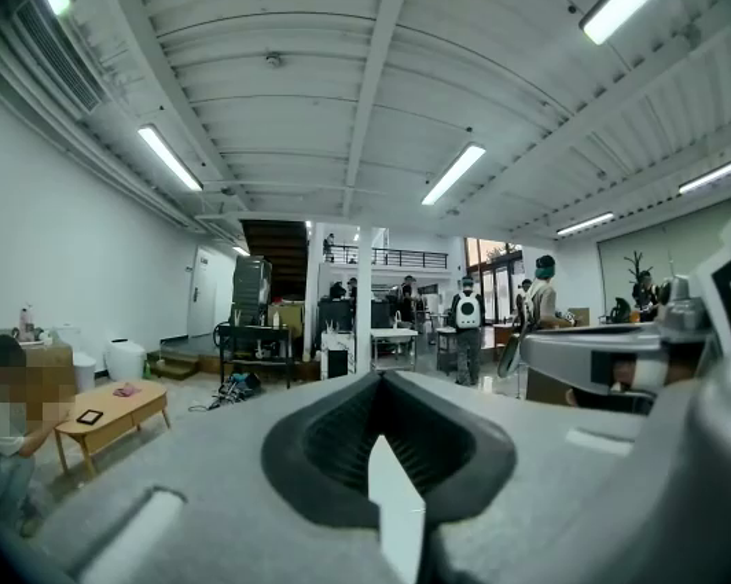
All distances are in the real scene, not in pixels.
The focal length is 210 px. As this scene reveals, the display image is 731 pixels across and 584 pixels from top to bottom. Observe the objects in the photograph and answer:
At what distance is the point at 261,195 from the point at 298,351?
8.234ft

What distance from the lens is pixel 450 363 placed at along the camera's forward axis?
10.936ft

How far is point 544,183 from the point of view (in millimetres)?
1989

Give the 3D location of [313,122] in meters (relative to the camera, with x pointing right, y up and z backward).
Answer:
(-0.501, 1.529, -1.524)

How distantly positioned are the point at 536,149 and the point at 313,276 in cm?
367.3

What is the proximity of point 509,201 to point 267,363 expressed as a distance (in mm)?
4232

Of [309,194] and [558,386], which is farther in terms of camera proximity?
[309,194]

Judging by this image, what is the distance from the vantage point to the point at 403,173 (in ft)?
7.47

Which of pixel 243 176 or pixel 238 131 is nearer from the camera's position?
pixel 238 131

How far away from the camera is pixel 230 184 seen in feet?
7.23

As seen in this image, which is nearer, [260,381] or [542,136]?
[542,136]

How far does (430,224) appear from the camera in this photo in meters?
3.53

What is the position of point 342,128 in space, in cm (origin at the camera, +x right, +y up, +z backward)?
(-23.7, 151.9, -159.8)

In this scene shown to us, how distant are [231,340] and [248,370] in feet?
1.76

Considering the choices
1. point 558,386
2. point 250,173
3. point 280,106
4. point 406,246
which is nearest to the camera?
point 558,386

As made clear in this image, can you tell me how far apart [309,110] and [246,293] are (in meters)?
2.75

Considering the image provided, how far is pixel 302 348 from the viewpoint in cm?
331.4

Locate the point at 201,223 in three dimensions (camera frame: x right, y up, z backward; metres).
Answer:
(-2.936, 1.145, -3.057)

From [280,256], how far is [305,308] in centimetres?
145.1

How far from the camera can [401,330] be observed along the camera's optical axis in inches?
127.95

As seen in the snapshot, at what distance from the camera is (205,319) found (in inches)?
166.49

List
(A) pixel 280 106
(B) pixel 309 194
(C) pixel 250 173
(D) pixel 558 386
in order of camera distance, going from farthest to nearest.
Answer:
1. (B) pixel 309 194
2. (C) pixel 250 173
3. (A) pixel 280 106
4. (D) pixel 558 386

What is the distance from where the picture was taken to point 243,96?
3.764ft
